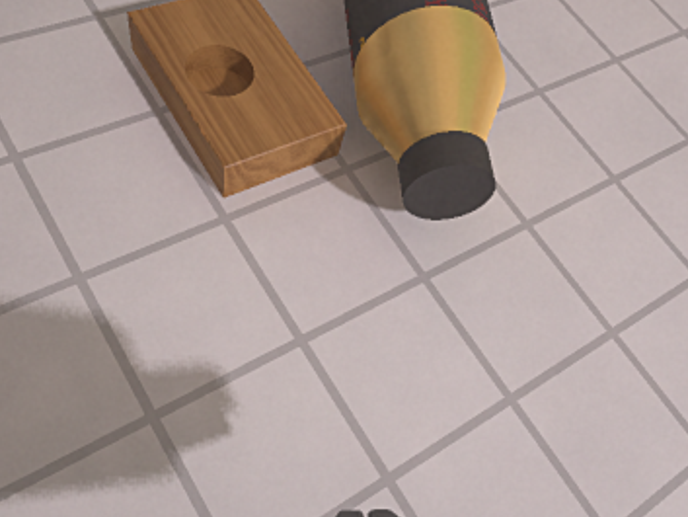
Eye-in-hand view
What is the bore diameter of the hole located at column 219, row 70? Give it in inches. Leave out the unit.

1

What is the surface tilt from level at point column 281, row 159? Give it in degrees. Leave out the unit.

89

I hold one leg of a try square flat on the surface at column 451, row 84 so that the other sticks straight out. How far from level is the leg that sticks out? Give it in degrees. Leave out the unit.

64

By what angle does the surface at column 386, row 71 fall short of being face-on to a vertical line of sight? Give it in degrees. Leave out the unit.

61

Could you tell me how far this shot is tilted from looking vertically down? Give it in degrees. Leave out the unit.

32

